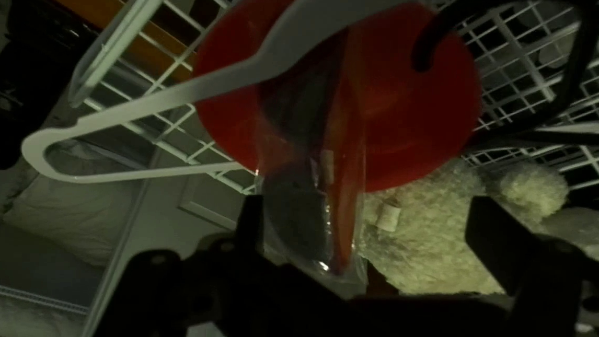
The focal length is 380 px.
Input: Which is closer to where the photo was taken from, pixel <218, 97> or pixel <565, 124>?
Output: pixel <218, 97>
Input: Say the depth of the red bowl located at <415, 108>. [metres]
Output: approx. 0.160 meters
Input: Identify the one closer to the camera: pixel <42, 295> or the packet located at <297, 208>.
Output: the packet located at <297, 208>
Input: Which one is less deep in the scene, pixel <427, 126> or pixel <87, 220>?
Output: pixel <427, 126>
